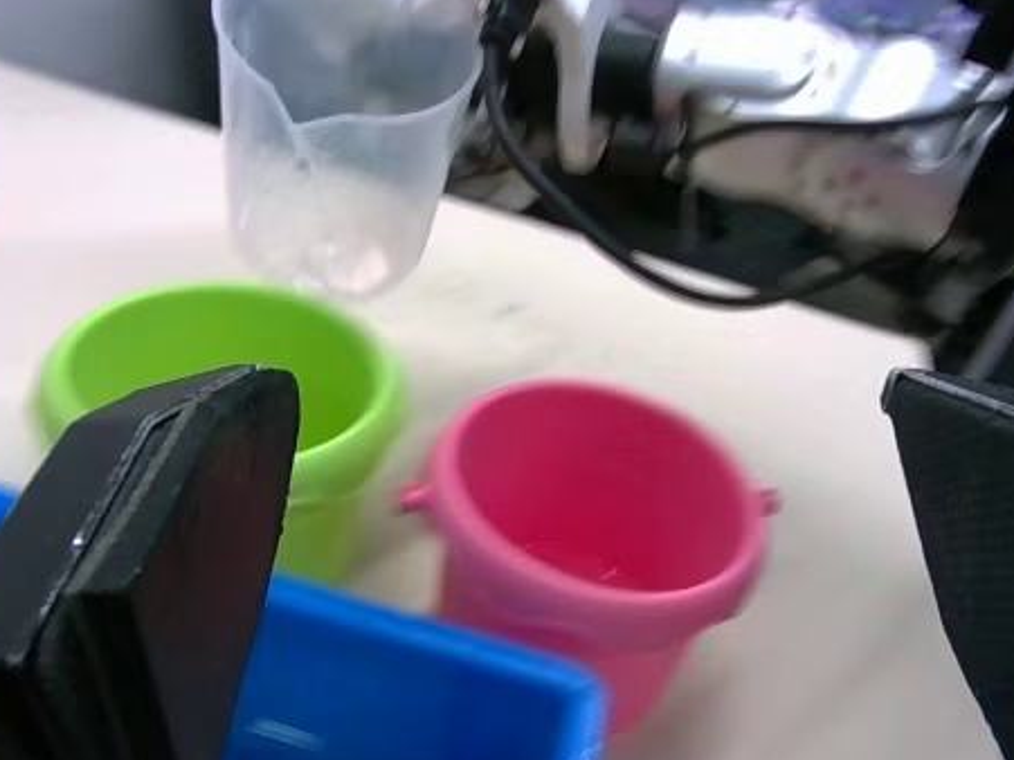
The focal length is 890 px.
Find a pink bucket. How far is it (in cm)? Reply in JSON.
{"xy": [617, 558], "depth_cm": 35.6}
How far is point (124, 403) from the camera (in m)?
0.076
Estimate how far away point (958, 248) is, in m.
0.346
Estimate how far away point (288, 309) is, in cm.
33.5
